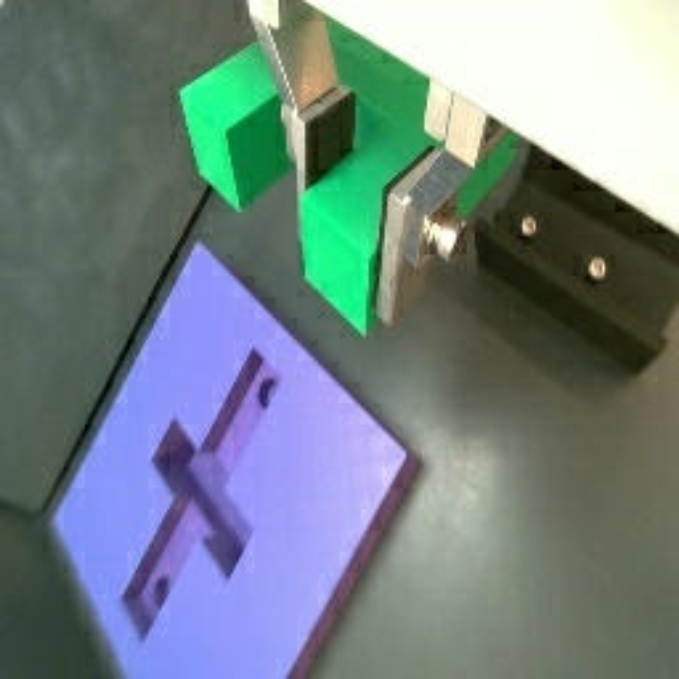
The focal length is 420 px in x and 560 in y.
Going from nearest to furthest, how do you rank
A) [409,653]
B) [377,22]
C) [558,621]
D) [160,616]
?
[377,22], [558,621], [409,653], [160,616]

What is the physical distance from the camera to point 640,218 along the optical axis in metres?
0.272

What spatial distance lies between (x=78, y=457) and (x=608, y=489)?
488 mm

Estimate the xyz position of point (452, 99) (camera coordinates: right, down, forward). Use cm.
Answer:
(3.0, -4.5, 10.2)

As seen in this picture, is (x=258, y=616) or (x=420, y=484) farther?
(x=420, y=484)

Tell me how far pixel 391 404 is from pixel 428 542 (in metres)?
0.081

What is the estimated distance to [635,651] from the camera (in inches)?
9.58

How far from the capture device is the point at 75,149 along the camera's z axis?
39.7cm

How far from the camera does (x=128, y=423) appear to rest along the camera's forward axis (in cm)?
35.6

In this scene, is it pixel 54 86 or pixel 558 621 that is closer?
pixel 558 621

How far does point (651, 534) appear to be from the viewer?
251 millimetres

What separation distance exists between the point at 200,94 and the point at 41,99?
12.27 inches

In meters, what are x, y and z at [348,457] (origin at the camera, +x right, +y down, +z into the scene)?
(0.012, 0.057, 0.276)

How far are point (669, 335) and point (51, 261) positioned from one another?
51.9 cm

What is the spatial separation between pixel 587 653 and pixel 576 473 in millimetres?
81

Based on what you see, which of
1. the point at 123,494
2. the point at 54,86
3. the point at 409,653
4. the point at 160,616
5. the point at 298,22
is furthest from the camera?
the point at 54,86

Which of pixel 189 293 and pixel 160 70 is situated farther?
pixel 160 70

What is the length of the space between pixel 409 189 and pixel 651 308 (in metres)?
0.241

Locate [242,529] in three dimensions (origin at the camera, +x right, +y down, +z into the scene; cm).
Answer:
(-7.1, 11.2, 33.2)

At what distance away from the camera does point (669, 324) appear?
0.879ft

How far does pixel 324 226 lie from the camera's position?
0.464 feet

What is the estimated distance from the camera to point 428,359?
1.060ft

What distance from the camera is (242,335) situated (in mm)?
328
